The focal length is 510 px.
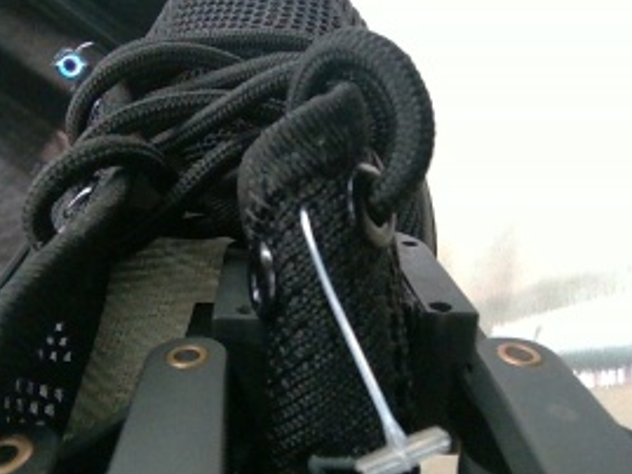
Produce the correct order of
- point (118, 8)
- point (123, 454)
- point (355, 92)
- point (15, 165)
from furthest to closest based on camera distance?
1. point (118, 8)
2. point (15, 165)
3. point (355, 92)
4. point (123, 454)

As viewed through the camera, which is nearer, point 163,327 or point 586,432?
point 586,432

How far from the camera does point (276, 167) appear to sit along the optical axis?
0.246 feet

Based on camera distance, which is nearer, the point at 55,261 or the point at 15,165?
the point at 55,261

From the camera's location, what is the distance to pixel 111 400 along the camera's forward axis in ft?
0.286

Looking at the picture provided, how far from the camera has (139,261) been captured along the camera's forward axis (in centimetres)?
10.6

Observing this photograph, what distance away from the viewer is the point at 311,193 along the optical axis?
75 millimetres

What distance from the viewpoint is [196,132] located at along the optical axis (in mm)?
99

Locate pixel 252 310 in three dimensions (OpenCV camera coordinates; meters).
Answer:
(-0.010, 0.011, 0.077)

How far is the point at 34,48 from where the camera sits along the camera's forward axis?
4.344ft

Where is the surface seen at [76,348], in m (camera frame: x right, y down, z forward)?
(-0.042, 0.019, 0.086)

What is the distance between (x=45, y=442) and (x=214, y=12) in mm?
109

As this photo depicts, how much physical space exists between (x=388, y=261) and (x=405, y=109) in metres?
0.023

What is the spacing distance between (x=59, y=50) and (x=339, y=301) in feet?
5.157

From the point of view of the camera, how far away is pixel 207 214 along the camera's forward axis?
109 mm

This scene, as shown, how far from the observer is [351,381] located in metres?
0.073

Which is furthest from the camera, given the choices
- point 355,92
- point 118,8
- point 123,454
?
point 118,8

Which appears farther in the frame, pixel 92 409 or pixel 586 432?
pixel 92 409

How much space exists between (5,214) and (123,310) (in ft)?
4.257

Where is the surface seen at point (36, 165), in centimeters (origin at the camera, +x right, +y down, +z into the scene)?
(-71.7, -18.4, 125.6)

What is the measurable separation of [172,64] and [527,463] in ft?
0.323

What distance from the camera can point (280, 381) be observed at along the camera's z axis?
2.90 inches

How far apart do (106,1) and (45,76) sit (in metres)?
0.269
